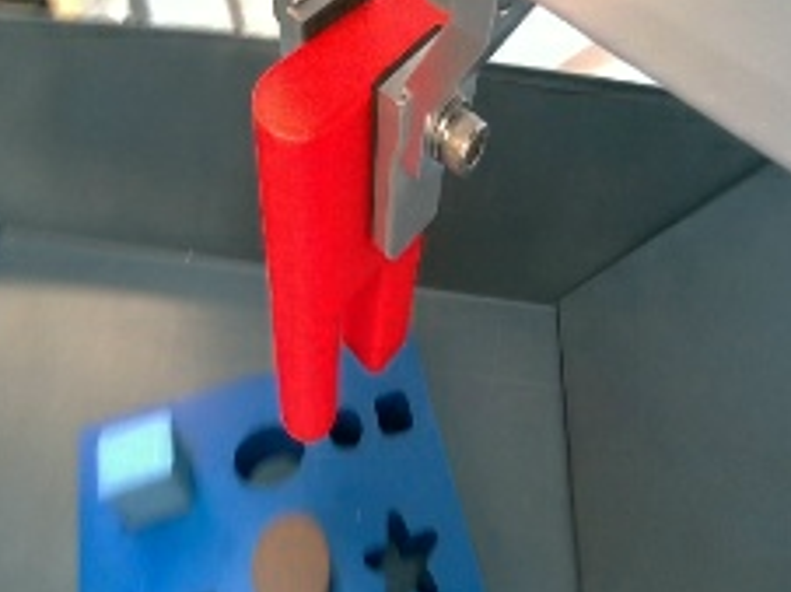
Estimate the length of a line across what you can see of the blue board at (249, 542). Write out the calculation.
Real size ≈ 23.2 cm
Edge pixels: (82, 542), (467, 542)
Size in the image = 467 - 82 = 385 px
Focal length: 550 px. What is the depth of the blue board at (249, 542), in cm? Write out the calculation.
Distance = focal length × real size / size in the image = 550 × 23.2 / 385 = 33.1 cm
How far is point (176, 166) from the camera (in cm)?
42.7
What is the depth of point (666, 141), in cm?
35.9
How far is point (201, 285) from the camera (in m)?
0.461
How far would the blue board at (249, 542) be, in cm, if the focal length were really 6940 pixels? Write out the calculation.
Distance = focal length × real size / size in the image = 6940 × 23.2 / 385 = 418.2 cm
